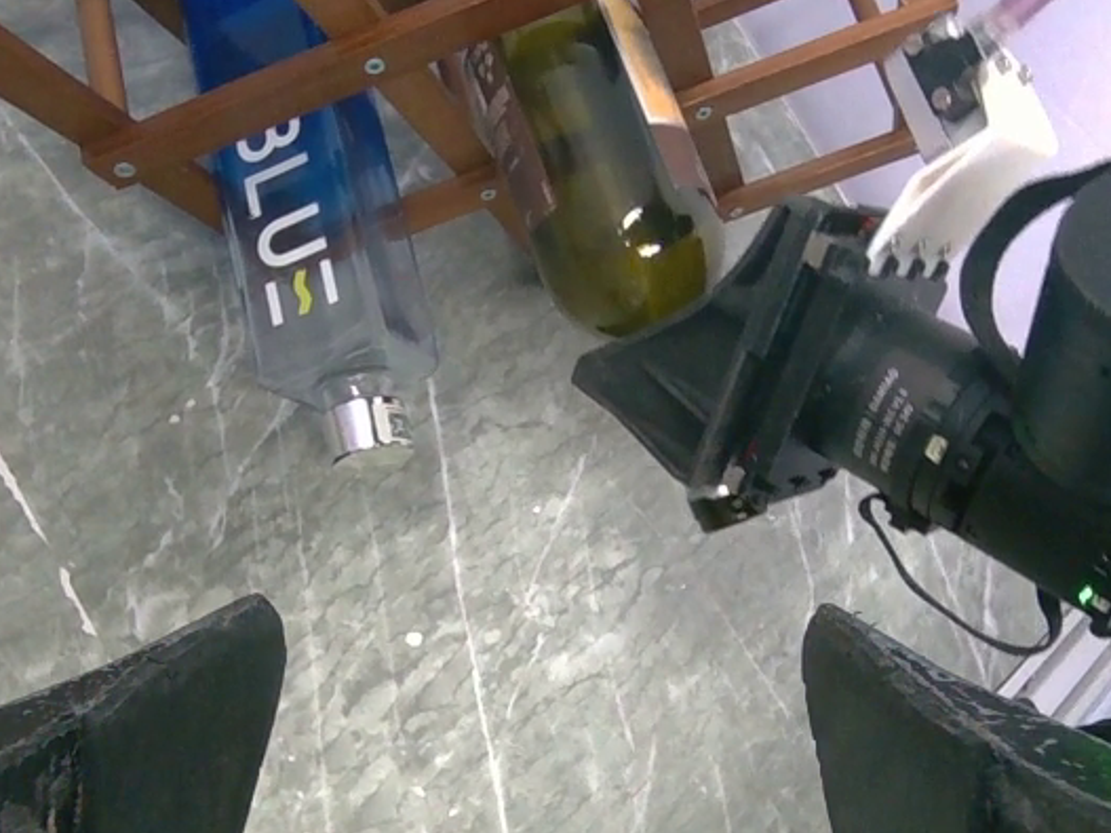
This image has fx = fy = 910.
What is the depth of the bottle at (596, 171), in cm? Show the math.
Physical span ≈ 7.2 cm
Opposite edges: (515, 206), (688, 133)
Span in the image = √((688 − 515)² + (206 − 133)²) = 188 px
Depth = focal length × physical span ÷ span in the image = 910 × 7.2 ÷ 188 = 34.9 cm
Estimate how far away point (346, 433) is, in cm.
35.1
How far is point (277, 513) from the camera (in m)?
0.413
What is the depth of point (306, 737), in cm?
38.8
